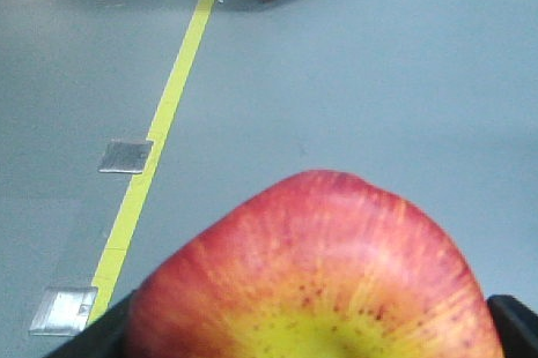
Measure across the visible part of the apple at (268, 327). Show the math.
Physical span ≈ 6.5 cm
Opposite edges: (129, 327), (493, 327)
Apparent span = 493 - 129 = 364 px
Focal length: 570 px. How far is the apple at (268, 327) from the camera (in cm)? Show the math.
Depth = focal length · physical span / apparent span = 570 · 6.5 / 364 = 10.2 cm
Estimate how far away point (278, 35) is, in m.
1.82
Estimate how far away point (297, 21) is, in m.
1.86
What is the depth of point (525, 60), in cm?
167.7
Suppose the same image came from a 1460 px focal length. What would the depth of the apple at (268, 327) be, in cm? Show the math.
Depth = focal length · physical span / apparent span = 1460 · 6.5 / 364 = 26.1 cm
